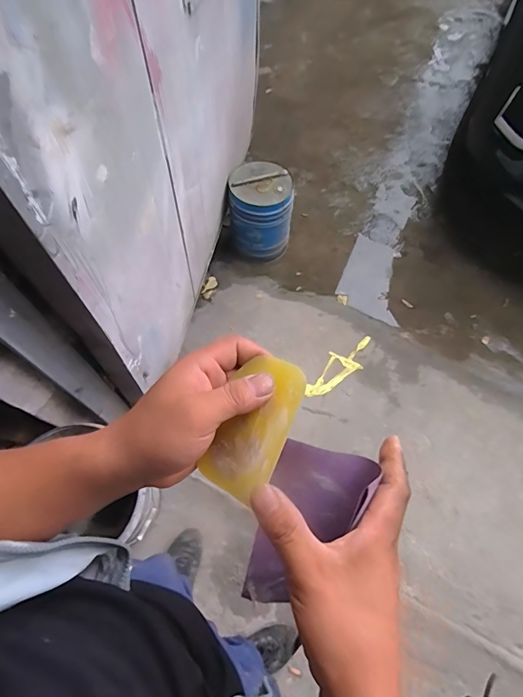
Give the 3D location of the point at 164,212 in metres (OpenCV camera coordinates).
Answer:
(-0.232, -0.326, 0.959)

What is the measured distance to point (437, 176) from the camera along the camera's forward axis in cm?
212.7

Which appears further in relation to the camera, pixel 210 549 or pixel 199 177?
pixel 199 177

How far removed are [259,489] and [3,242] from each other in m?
0.50

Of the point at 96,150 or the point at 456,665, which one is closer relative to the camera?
the point at 96,150

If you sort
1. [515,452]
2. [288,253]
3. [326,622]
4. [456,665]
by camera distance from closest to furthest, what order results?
[326,622] → [456,665] → [515,452] → [288,253]

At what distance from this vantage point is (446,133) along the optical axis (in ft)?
7.51

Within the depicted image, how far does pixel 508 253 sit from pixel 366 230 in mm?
650

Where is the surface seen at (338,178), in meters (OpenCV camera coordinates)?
(0.409, -0.899, 2.112)

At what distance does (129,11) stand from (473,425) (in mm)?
1561

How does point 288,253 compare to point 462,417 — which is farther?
point 288,253

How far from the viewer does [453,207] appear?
194.3 centimetres

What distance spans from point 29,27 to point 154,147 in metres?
0.39

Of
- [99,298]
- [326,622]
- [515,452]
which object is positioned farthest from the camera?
[515,452]

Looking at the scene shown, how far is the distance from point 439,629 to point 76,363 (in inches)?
47.02

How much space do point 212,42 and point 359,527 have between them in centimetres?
127.6

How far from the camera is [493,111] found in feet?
5.29

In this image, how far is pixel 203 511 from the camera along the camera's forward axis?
3.959 feet

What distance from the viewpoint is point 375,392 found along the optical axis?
1.45 m

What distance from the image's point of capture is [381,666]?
20.5 centimetres

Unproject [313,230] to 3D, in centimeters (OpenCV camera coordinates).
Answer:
(25.2, -57.3, 193.6)

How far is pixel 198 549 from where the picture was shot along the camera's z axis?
3.727ft

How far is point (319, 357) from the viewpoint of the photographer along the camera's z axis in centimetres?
157.6
